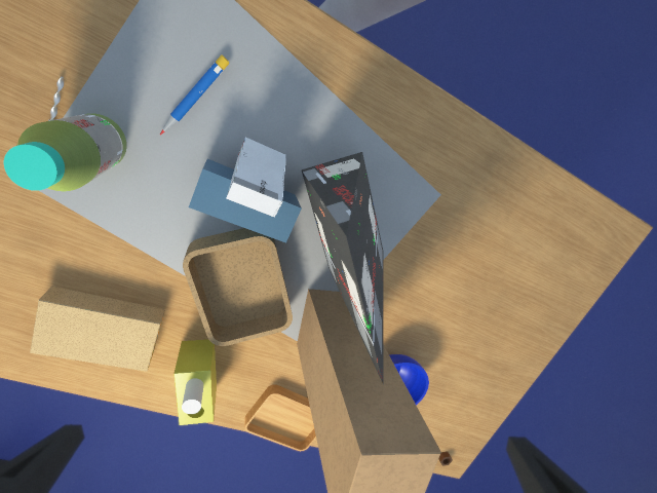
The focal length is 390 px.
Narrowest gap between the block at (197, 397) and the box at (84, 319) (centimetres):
3
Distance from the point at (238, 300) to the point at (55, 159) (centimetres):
25
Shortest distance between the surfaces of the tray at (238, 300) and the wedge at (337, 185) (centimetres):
5
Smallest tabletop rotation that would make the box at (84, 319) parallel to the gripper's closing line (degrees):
21
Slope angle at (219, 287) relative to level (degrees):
0
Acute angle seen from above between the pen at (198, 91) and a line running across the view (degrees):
45
